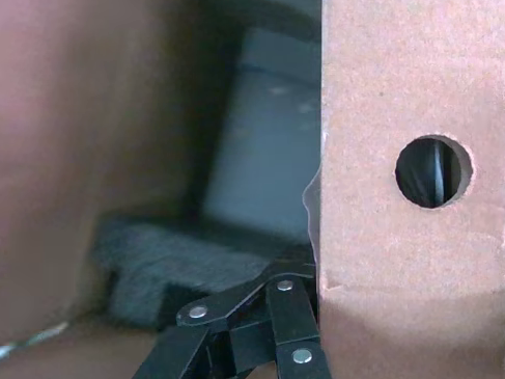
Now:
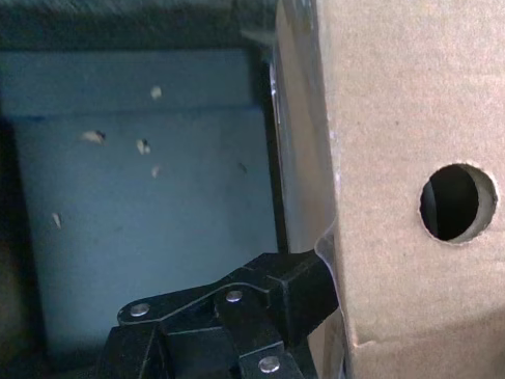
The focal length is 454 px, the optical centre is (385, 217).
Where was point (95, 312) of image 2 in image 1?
[238, 199]
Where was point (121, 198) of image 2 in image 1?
[281, 136]
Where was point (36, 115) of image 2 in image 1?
[257, 68]
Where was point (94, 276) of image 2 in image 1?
[245, 179]
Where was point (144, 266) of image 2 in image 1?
[277, 184]
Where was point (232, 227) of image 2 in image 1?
hidden
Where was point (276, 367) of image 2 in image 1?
on the gripper
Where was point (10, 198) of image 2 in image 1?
[219, 113]
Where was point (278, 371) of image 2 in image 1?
on the gripper
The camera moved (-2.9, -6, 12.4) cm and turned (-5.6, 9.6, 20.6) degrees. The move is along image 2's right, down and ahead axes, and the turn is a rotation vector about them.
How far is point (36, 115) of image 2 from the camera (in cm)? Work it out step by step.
In image 1: (257, 68)
Lens distortion: small
With the camera's turn undone = (257, 68) rotated by (5.6, -9.6, -20.6) degrees = (106, 81)
Disparity in x = 106 − 36 = 70 px
Pixels from centre = 106 − 385 = -279 px
Depth = (focal length × move right − pixels from centre × move ahead) ÷ disparity = (454 × (-2.9) − (-279) × 12.4) ÷ 70 = (-1316.6 − (-3459.6)) ÷ 70 = 2143 ÷ 70 = 30.6 cm
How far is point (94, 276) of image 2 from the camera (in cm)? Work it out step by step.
In image 1: (245, 179)
Lens distortion: small
With the camera's turn undone = (245, 179) rotated by (5.6, -9.6, -20.6) degrees = (143, 201)
Disparity in y = 201 − 276 = -75 px
Pixels from centre = 201 − 217 = -16 px
Depth = (focal length × move down − pixels from centre × move ahead) ÷ disparity = (454 × (-6) − (-16) × 12.4) ÷ (-75) = (-2724 − (-198.4)) ÷ (-75) = -2525.6 ÷ (-75) = 33.7 cm
